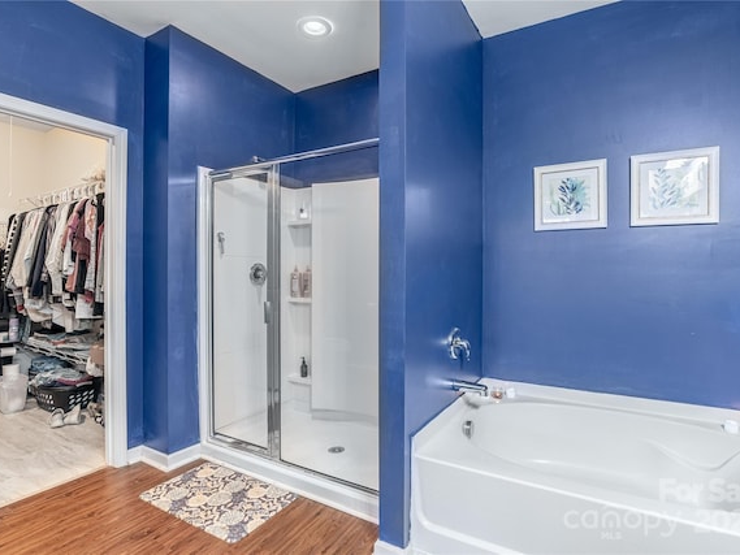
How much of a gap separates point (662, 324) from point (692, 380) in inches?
12.1

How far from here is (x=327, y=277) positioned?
3090mm

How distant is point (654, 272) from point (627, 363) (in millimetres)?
513

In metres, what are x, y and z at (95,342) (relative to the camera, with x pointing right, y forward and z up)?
(-2.38, 3.58, -0.56)

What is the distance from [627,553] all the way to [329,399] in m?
2.11

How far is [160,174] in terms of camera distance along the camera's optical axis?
2518 millimetres

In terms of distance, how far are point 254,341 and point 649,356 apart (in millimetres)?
2479

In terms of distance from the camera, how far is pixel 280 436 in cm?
261

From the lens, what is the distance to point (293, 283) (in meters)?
3.07

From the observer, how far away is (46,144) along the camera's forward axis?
4.09 meters

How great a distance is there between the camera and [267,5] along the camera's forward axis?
2309 millimetres

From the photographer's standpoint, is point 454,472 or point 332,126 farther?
point 332,126

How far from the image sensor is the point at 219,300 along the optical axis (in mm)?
2785

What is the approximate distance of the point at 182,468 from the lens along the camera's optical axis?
2.49 meters

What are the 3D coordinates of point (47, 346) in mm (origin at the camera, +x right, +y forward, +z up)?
(-2870, 3684, -613)

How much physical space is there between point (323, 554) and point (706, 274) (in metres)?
2.25

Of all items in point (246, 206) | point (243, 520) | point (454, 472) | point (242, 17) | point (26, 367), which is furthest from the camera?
point (26, 367)

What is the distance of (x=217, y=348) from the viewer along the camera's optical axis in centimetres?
278

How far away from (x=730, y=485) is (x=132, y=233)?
3401mm

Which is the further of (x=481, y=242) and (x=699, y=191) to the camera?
(x=481, y=242)

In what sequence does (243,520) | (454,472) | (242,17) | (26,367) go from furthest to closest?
(26,367), (242,17), (243,520), (454,472)

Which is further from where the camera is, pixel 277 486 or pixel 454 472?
pixel 277 486

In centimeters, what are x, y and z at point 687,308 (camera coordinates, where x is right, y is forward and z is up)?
(163, 206, -16)
